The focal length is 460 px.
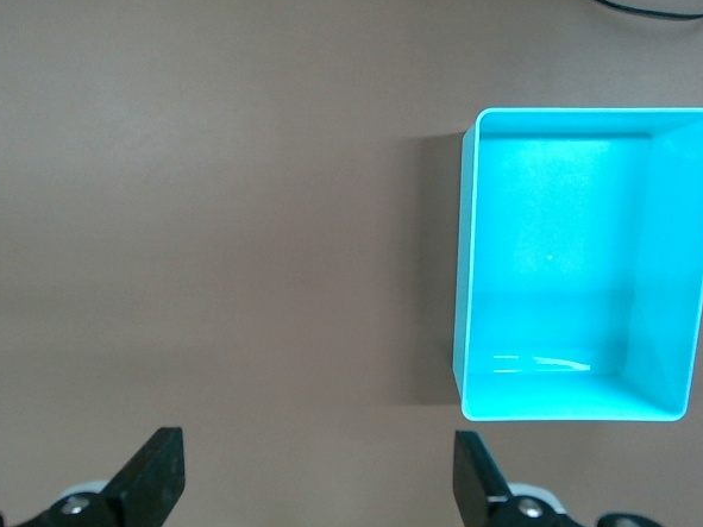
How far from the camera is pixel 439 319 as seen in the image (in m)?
0.573

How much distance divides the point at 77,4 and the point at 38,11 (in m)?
0.045

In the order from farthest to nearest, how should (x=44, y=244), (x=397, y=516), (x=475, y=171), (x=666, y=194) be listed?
(x=397, y=516) > (x=44, y=244) > (x=666, y=194) > (x=475, y=171)

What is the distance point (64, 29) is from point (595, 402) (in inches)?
28.84

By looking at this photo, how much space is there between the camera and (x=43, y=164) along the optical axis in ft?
1.804

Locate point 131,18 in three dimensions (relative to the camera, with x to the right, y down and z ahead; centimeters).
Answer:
(-24.8, -27.6, 52.2)

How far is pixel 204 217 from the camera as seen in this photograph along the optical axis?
0.557m

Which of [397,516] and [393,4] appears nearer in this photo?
[393,4]

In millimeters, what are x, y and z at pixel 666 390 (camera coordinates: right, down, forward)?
(353, 143, 505)

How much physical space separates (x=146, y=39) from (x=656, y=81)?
581 millimetres

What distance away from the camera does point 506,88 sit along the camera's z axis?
0.526m

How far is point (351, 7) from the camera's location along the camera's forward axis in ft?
1.691

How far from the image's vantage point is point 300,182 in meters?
0.548

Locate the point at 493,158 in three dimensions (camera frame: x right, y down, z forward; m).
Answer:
(0.165, -0.122, 0.539)

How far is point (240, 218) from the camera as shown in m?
0.557

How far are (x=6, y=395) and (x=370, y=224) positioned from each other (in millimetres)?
529

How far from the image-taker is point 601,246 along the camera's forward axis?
1.818 ft

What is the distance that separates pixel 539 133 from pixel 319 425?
45.1 cm

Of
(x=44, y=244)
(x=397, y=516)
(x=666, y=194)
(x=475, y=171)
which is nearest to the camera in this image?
(x=475, y=171)

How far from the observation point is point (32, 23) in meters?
0.524

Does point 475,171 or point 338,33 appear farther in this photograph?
point 338,33

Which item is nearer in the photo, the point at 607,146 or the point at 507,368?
the point at 607,146

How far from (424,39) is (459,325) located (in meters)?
0.326
